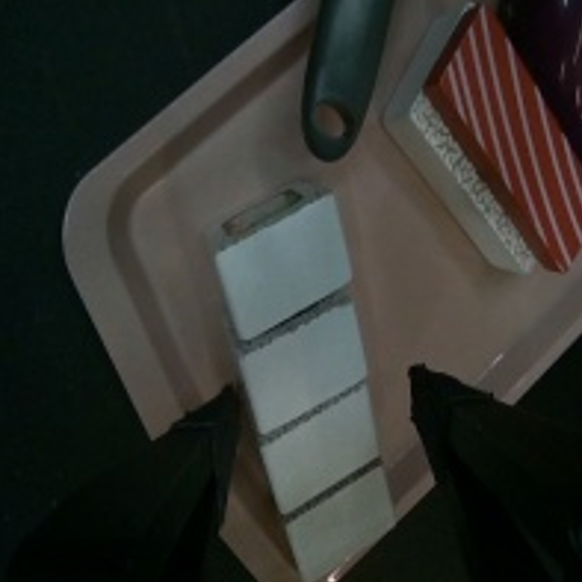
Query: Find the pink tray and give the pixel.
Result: (140, 255)
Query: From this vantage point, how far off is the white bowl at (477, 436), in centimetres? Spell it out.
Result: No white bowl in view
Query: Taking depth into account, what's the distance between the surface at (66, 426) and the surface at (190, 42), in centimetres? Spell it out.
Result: Ten centimetres
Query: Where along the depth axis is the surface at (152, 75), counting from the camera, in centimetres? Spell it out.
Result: Fifteen centimetres
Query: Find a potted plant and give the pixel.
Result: Not in view
